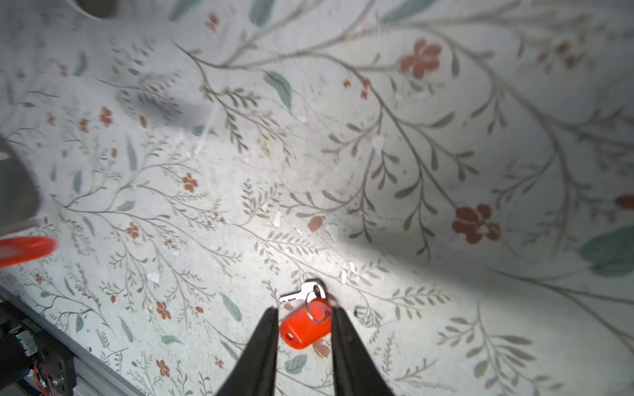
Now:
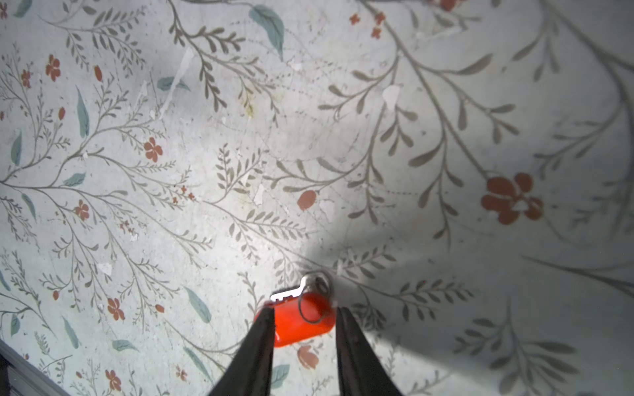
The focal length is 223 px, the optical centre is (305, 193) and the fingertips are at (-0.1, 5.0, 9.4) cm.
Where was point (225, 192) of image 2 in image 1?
[249, 217]
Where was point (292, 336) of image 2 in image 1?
[305, 333]
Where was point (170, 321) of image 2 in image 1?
[209, 320]
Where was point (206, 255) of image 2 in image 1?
[236, 267]
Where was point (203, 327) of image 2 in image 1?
[236, 324]
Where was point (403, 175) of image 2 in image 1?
[390, 204]
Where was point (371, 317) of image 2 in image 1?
[371, 316]
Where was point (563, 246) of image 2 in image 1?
[517, 261]
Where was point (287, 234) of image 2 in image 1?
[301, 250]
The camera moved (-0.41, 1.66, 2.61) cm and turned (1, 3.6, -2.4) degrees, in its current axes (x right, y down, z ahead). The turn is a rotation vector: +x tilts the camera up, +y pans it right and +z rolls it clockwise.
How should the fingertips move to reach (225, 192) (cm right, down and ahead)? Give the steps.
Same point in image 1: (249, 217)
Lens distortion: small, but non-square pixels can throw off triangulation
Depth by eye: about 12.3 cm
Right of the camera = (x - centre x) * depth / focal length = (225 - 305) * 12.3 / 223 = -4.4 cm
Down from the camera = (y - centre y) * depth / focal length = (192 - 193) * 12.3 / 223 = -0.1 cm
From the fingertips = (right, down, depth) - fingertips = (-4.4, -0.1, 12.3) - (-0.1, 5.0, 9.4) = (-4.3, -5.1, 2.9) cm
Would the fingertips close on that exact spot? no
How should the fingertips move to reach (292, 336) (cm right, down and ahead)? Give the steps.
Same point in image 1: (305, 333)
Lens distortion: small
Corrected for the turn = (305, 333) rotated by (-1, -3.6, 2.4) degrees = (285, 338)
Shift in x = 285 - 292 = -7 px, too small to triangulate
Depth by eye: about 11.1 cm
Right of the camera: about -0.7 cm
Down from the camera: about 6.7 cm
From the fingertips = (right, down, depth) - fingertips = (-0.7, 6.7, 11.1) - (-0.1, 5.0, 9.4) = (-0.6, 1.7, 1.7) cm
Would the fingertips close on that exact spot? no
